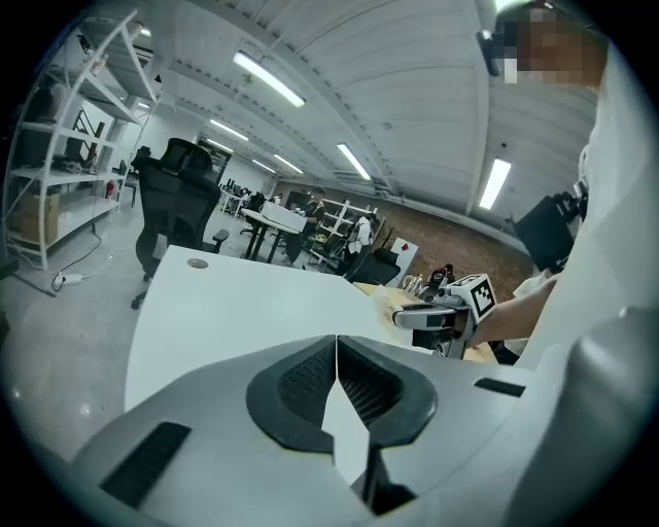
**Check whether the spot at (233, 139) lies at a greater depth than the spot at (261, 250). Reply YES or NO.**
YES

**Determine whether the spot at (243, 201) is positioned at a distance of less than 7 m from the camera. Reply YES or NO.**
YES

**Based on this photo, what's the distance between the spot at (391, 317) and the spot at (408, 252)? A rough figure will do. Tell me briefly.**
It comes to 3.3 m.

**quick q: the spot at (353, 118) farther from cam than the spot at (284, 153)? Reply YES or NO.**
NO

